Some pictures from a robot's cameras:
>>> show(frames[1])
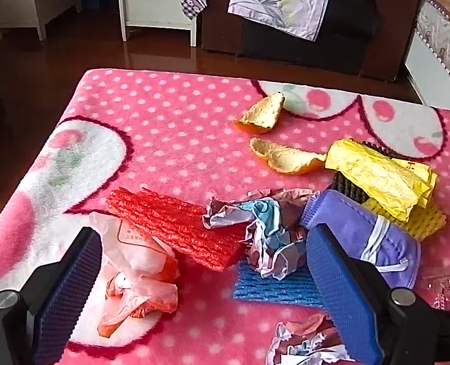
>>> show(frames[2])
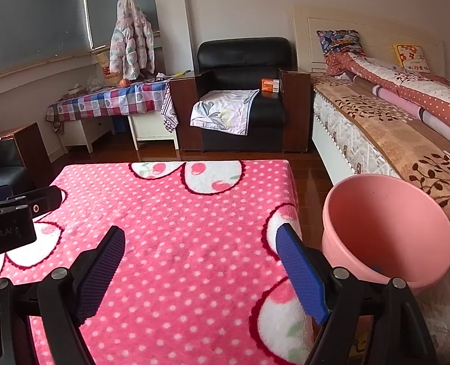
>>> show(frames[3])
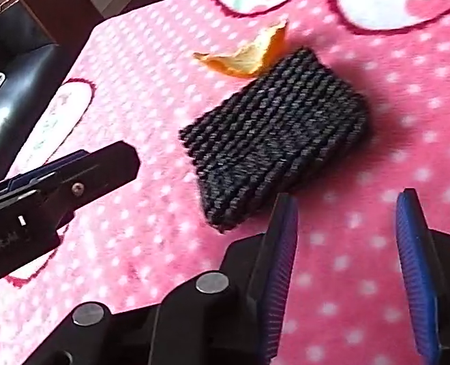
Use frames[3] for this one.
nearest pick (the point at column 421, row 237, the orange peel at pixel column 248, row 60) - the point at column 421, row 237
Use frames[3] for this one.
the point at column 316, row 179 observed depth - 0.201m
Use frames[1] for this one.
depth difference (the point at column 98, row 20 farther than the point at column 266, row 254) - 1.537m
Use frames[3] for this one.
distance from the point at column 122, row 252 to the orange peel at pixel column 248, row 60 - 0.151m
